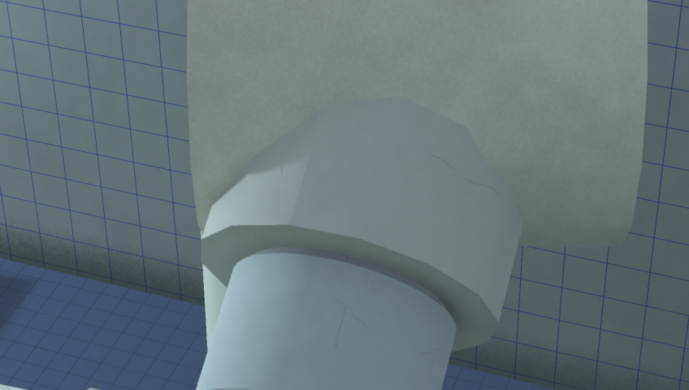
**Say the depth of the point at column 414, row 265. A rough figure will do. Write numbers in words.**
forty-two centimetres

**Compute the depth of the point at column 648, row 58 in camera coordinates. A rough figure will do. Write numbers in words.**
one hundred fourteen centimetres

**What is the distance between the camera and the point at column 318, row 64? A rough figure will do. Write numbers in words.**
forty-three centimetres

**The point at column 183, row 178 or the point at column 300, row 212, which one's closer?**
the point at column 300, row 212

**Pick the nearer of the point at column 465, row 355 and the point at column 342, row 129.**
the point at column 342, row 129

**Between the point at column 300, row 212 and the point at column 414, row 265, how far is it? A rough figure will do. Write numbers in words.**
three centimetres

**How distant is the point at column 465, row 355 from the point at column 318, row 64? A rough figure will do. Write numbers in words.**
ninety-three centimetres

